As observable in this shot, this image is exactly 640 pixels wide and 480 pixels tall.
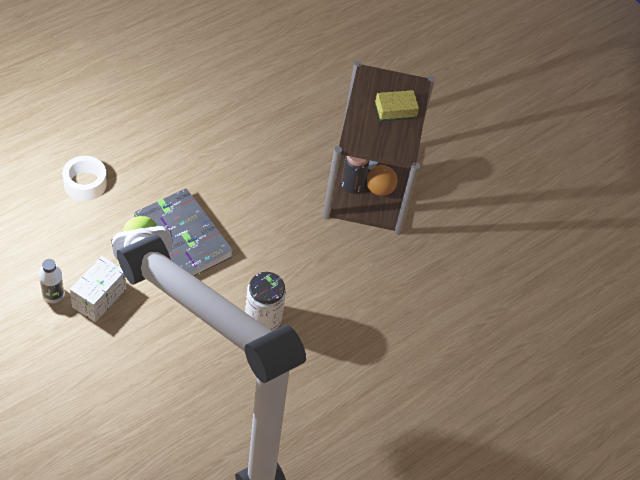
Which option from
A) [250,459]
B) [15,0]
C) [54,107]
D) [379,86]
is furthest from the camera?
[15,0]

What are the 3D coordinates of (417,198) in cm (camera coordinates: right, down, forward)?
(24.8, -10.6, 310.4)

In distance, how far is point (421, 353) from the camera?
2.845 metres

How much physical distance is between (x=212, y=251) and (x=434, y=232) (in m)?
0.562

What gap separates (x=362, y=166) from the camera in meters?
2.984

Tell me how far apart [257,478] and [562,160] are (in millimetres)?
1300

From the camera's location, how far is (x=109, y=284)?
9.098 ft

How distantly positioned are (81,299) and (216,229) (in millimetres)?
381

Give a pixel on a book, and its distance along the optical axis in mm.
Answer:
[189, 232], 2936 mm

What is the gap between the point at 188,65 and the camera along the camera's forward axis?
10.773 feet

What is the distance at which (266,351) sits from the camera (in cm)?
204.9

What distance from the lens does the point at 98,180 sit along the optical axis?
117.16 inches

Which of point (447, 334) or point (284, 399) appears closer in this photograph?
point (284, 399)

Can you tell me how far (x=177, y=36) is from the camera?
334.0cm

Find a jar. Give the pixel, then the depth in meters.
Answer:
(266, 299), 2.724 meters

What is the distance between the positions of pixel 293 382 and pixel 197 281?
0.617 meters

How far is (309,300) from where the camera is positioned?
2897mm

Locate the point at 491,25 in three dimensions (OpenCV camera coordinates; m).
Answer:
(0.491, -0.614, 3.488)

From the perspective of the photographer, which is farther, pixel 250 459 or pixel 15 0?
pixel 15 0
